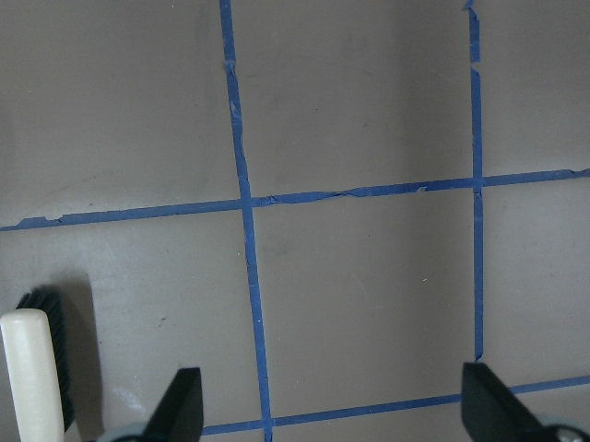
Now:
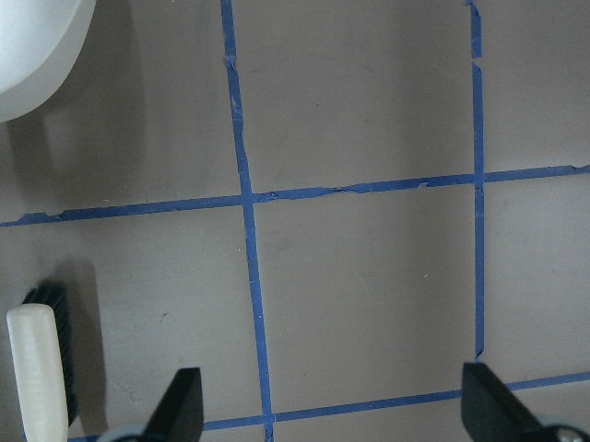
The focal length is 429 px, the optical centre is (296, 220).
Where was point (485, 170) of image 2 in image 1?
[484, 174]
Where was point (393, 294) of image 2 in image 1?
[392, 298]
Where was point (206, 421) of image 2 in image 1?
[206, 425]
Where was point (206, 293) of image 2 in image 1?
[205, 297]
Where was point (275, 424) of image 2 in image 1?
[274, 428]
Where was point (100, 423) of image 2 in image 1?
[97, 427]
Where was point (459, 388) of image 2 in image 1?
[459, 389]
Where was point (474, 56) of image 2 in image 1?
[472, 61]
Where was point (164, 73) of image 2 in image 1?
[163, 77]
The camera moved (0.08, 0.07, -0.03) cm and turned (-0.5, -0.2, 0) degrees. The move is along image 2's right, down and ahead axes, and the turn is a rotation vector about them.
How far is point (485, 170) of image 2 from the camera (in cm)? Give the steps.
Same point in image 1: (484, 174)
Lens distortion: small
Corrected for the turn = (484, 174) rotated by (0.5, 0.2, 0) degrees = (486, 170)
Disparity in x = 486 - 485 = 1 px, too small to triangulate
Depth by eye ≈ 43.7 cm
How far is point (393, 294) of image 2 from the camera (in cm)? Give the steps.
Same point in image 1: (392, 298)
Lens distortion: small
Corrected for the turn = (392, 298) rotated by (0.5, 0.2, 0) degrees = (393, 294)
Disparity in x = 393 - 393 = 0 px, too small to triangulate
Depth by eye ≈ 45.0 cm
